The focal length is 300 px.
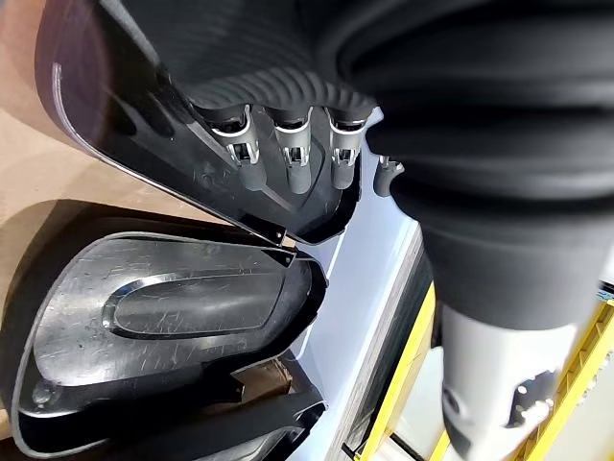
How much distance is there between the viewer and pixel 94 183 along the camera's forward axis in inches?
7.16

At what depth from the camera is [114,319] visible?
21.9 centimetres

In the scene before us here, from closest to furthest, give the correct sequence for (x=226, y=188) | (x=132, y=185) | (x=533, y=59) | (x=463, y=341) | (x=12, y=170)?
(x=533, y=59)
(x=463, y=341)
(x=12, y=170)
(x=132, y=185)
(x=226, y=188)

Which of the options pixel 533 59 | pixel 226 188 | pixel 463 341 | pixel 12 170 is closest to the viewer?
pixel 533 59

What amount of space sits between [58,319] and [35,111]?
4.84 inches

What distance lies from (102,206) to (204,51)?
0.533 ft

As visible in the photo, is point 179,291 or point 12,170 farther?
point 179,291

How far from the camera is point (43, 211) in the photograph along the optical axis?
0.168 metres

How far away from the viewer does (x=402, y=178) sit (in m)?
0.066

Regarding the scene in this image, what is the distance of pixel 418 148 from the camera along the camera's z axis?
55 millimetres

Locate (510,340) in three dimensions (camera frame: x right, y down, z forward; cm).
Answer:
(3.8, 1.8, 5.8)

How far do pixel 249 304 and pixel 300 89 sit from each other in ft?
0.858

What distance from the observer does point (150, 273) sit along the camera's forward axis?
226 millimetres

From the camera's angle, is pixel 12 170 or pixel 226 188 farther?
pixel 226 188

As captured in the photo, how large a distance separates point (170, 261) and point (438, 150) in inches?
8.89

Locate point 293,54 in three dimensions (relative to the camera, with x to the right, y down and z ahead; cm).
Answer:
(-0.4, -4.2, 6.6)

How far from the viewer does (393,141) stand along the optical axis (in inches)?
2.37

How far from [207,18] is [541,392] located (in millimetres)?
104

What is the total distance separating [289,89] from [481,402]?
0.088m

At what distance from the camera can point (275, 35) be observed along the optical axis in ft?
0.203

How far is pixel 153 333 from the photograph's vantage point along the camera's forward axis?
0.803ft

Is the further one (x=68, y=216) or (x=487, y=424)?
(x=68, y=216)

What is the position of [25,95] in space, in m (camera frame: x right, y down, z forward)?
(-0.140, -0.074, 0.144)
